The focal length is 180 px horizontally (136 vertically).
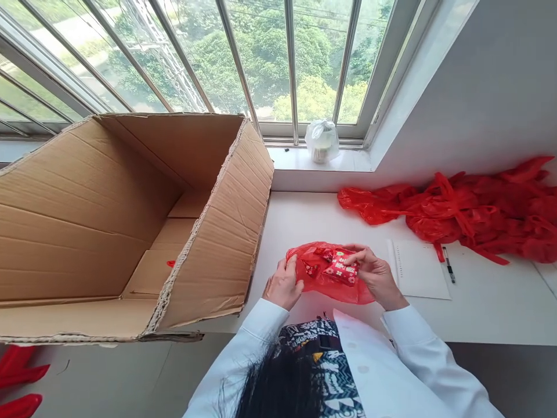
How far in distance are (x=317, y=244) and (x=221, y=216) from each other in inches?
10.30

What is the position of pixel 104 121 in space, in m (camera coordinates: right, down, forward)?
(-0.406, -0.275, 0.504)

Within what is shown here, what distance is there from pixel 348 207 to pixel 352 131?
15.31 inches

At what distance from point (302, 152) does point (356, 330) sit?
711 mm

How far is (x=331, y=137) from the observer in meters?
0.51

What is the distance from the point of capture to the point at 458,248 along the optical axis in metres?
0.56

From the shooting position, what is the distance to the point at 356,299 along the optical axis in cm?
43.2

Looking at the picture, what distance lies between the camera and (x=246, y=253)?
383mm

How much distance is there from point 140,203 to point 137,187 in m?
0.07

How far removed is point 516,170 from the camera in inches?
18.32

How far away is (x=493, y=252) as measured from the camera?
524mm

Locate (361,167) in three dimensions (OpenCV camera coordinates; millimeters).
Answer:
(294, -192, 607)

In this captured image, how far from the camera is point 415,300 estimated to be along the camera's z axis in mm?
467

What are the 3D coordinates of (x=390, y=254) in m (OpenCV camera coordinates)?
(0.378, 0.202, 0.568)

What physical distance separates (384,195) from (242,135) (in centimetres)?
57.5

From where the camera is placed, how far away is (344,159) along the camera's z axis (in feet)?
2.12

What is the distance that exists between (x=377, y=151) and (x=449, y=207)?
33.3cm

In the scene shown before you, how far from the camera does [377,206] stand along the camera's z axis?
662mm
